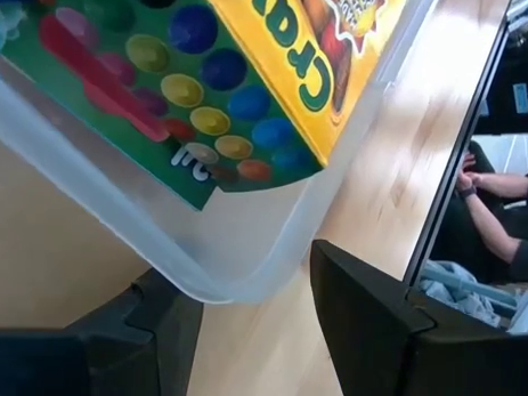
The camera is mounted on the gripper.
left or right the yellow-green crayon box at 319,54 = right
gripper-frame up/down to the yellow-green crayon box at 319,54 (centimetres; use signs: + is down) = -6
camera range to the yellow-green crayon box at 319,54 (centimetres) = 8
